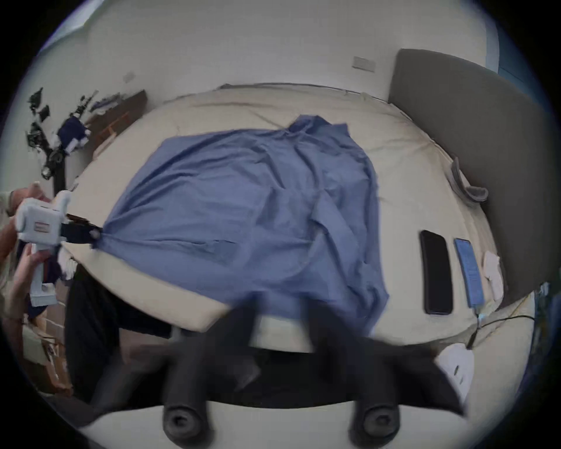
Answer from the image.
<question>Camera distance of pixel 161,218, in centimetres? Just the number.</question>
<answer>25.9</answer>
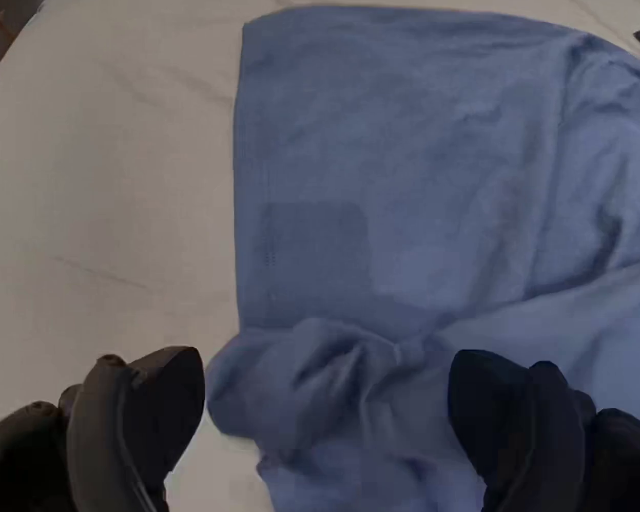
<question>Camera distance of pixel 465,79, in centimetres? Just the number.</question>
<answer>14.8</answer>
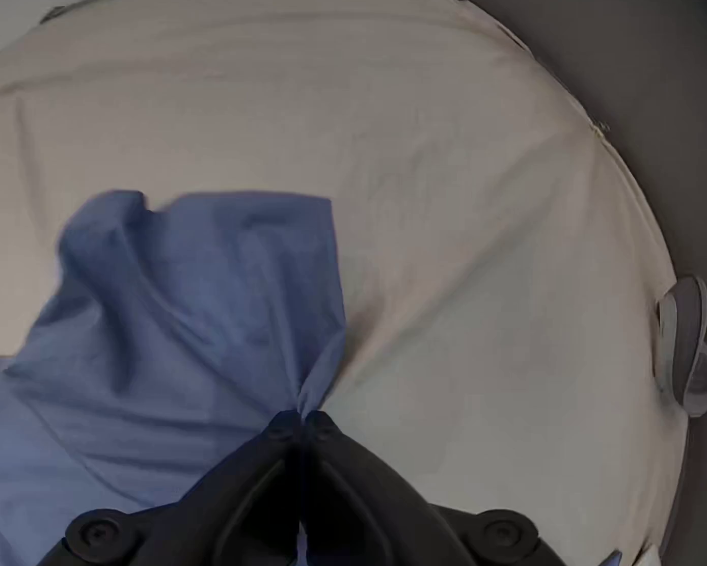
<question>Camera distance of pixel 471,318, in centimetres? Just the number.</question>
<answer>14.8</answer>
